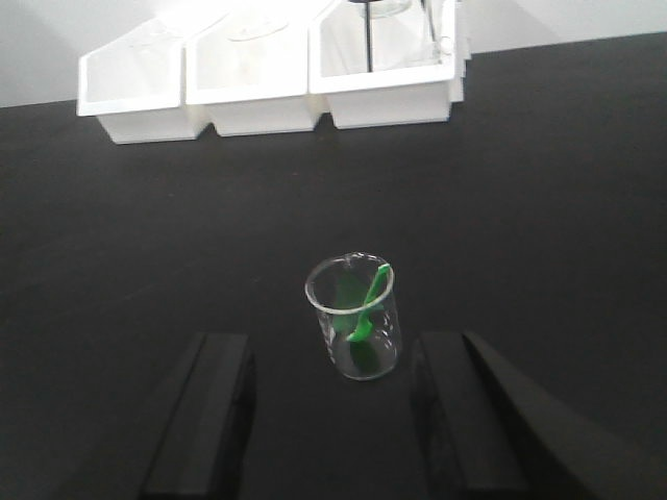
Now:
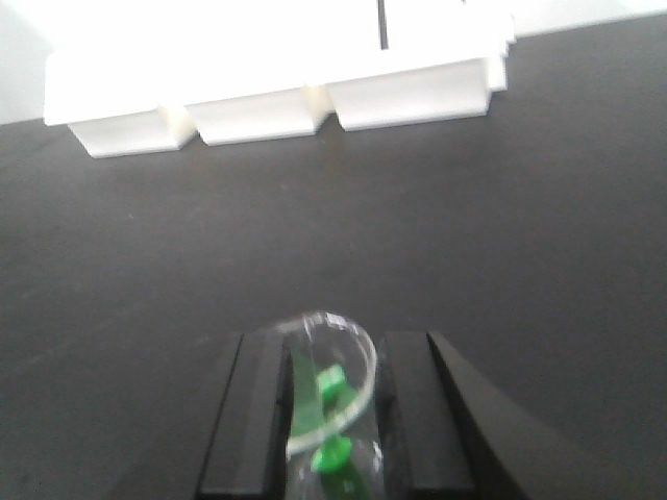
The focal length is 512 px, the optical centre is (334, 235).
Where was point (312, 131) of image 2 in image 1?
[310, 128]
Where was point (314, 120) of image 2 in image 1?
[312, 120]
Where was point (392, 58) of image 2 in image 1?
[376, 79]
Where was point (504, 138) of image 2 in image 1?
[460, 140]
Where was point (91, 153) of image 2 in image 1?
[114, 140]
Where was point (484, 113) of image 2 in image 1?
[445, 119]
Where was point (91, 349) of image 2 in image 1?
[169, 289]
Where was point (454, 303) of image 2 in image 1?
[426, 254]
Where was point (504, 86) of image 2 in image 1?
[462, 99]
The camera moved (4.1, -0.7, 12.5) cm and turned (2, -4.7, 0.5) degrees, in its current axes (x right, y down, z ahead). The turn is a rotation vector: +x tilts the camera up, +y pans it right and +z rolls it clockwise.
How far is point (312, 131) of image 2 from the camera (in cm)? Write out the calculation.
Match in image 1: (310, 128)
Lens distortion: small
With the camera's turn undone = (310, 128) rotated by (-2, 4.7, -0.5) degrees = (351, 147)
Shift in x = 351 - 312 = 39 px
Pixels from centre = 351 - 334 = 17 px
Depth = (focal length × move right - pixels from centre × move ahead) / shift = (512 × 4.1 - 17 × 12.5) / 39 = (2099.2 - 212.5) / 39 = 1886.7 / 39 = 48.4 cm
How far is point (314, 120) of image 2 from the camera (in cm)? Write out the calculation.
Match in image 1: (312, 120)
Lens distortion: small
With the camera's turn undone = (312, 120) rotated by (-2, 4.7, -0.5) degrees = (353, 139)
Shift in x = 353 - 314 = 39 px
Pixels from centre = 353 - 334 = 19 px
Depth = (focal length × move right - pixels from centre × move ahead) / shift = (512 × 4.1 - 19 × 12.5) / 39 = (2099.2 - 237.5) / 39 = 1861.7 / 39 = 47.7 cm
